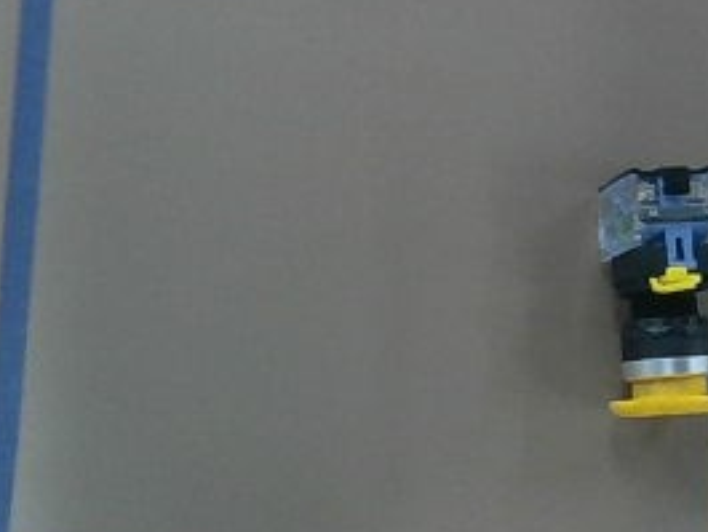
### What distance is there between the point at (452,180) and the point at (436,308), in cm? Tell me briefly.
About 4 centimeters apart.

### Could you tell me how far apart the point at (426,388) and the point at (225,196) really are, in cm? Answer in a sentence.
I'd say 9 centimeters.

### Could you estimate how far the point at (452,180) is from the camera, in cm? Tell me briefly.
Approximately 41 centimeters.

### From this vantage point, how far off is the point at (426,388), in cm? Tell me briefly.
About 40 centimeters from the camera.

### Does the point at (225,196) lie beyond 90 centimeters of the camera?
No.

### What distance separates the point at (436,308) from the camera, in cm? Tell me briefly.
41 centimeters.

### Determine the distance from the point at (273,340) to the point at (500,247). Measure in cm. Tell me briefly.
Straight line: 8 centimeters.

